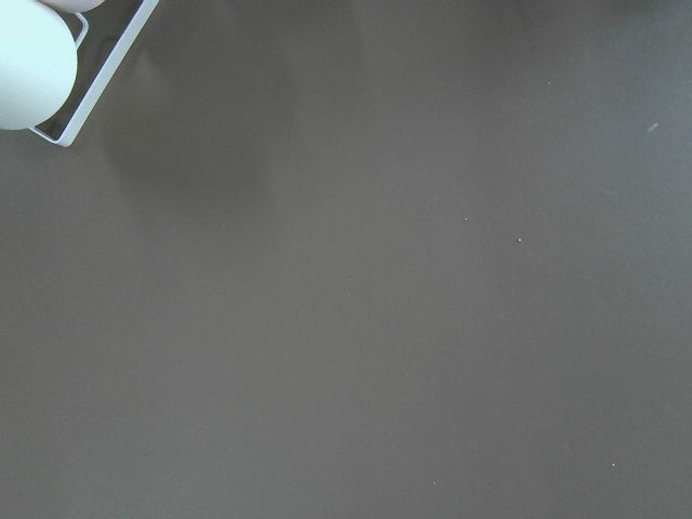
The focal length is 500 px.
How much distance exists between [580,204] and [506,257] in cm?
6.6

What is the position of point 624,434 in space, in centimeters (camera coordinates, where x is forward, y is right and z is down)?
(37.0, 20.5, 12.7)

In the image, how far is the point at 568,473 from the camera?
37.1 cm

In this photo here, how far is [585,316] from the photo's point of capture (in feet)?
1.208

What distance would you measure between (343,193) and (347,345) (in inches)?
4.40

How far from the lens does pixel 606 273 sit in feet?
1.205

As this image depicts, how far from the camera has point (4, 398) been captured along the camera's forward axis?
373 millimetres

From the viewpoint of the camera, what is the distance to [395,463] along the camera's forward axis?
1.220 feet

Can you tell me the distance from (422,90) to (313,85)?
0.079 meters

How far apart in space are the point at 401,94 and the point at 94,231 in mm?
246

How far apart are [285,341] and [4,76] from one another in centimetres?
23.3

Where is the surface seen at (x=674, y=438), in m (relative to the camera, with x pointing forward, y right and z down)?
(0.370, 0.242, 0.130)

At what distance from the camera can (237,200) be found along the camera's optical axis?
1.207 ft

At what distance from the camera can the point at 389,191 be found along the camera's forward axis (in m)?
0.367

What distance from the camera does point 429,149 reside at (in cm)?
36.6

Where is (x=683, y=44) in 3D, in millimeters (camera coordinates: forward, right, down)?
(363, 245, -158)

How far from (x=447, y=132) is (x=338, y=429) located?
0.232 meters

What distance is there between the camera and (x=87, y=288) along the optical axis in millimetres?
370
